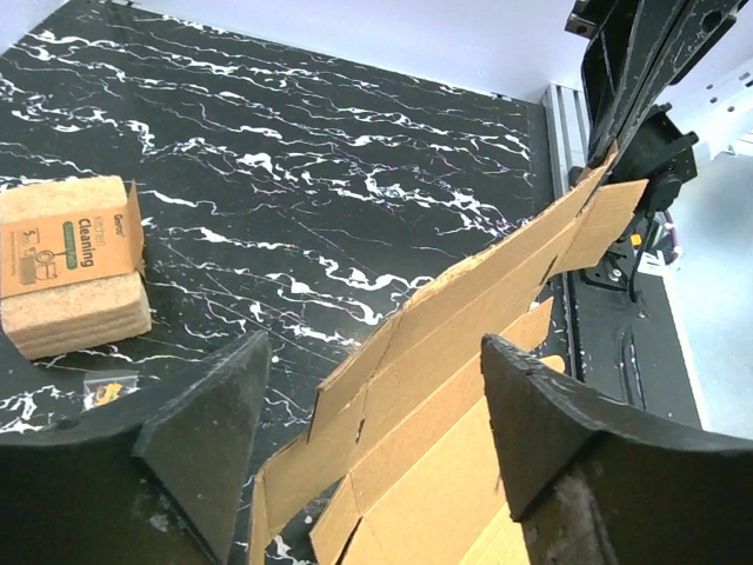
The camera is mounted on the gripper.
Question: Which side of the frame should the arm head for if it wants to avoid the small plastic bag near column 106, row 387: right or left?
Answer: right

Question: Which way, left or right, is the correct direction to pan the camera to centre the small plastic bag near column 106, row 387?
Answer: left

